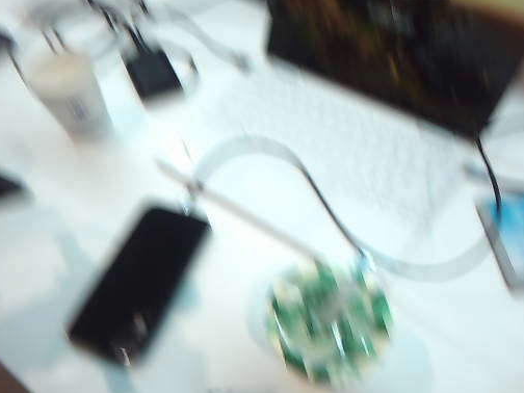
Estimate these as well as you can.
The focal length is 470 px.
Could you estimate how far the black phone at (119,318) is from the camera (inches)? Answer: Approximately 17.3 in.
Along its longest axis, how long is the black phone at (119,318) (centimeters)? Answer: About 15.4 cm.
